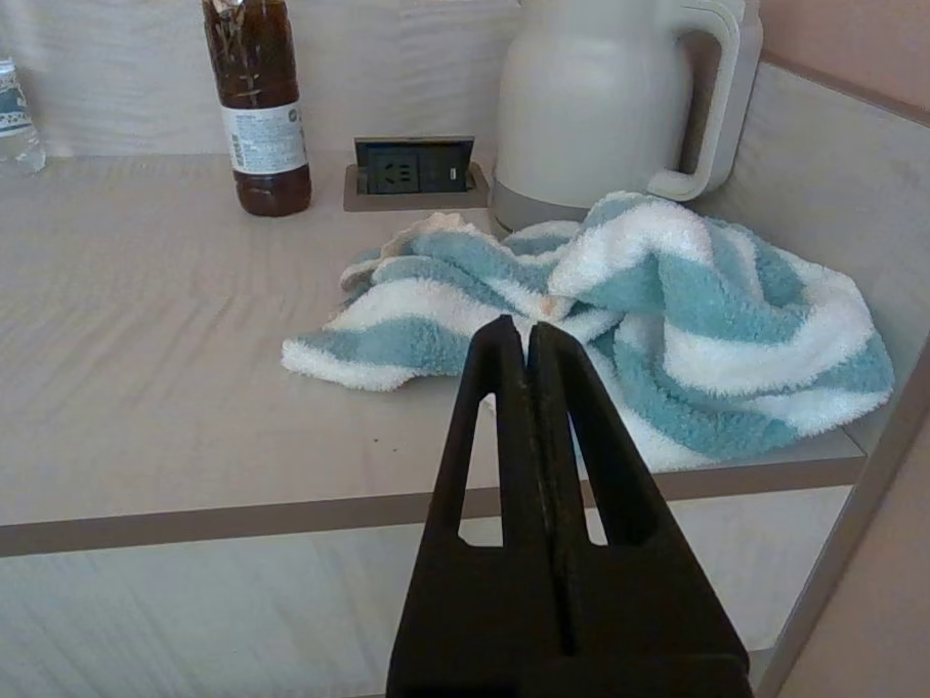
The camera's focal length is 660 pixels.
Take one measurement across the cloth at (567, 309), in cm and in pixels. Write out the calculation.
Actual size: about 29.8 cm
Endpoints: (375, 257), (888, 397)
Size in the image = sqrt((888 - 375)^2 + (397 - 257)^2) = 532 px
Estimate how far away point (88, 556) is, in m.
0.298
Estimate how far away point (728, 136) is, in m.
0.423
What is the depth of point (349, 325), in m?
0.392
